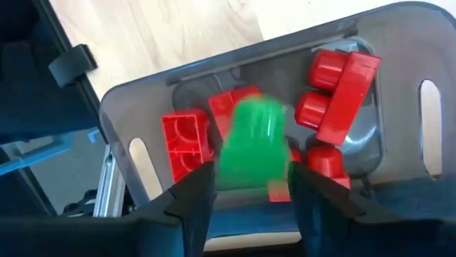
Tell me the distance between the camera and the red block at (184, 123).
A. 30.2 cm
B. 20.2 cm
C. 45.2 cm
B
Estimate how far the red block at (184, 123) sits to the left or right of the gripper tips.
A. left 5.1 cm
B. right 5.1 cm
A
